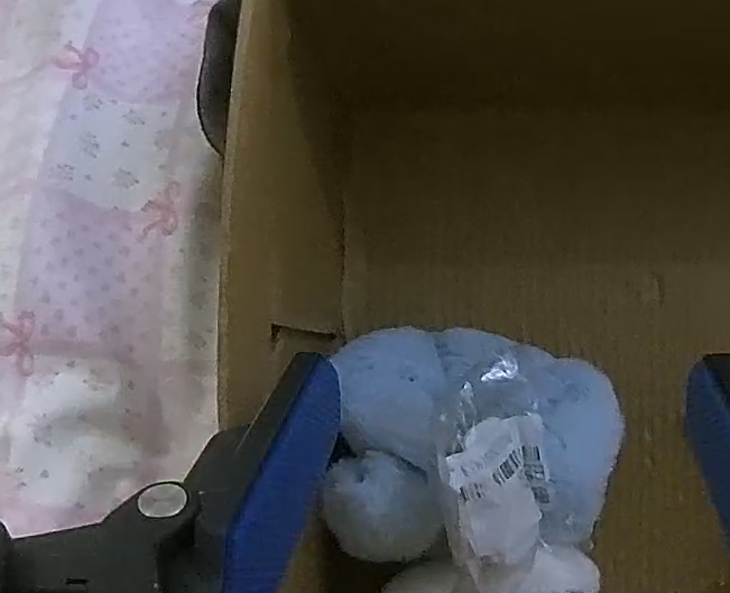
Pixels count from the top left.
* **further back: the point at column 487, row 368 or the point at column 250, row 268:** the point at column 487, row 368
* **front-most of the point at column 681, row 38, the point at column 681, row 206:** the point at column 681, row 38
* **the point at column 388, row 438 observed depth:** 18.3 cm
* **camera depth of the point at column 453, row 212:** 22.8 cm
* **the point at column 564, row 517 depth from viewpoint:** 18.4 cm
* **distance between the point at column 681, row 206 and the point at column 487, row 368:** 9.0 cm
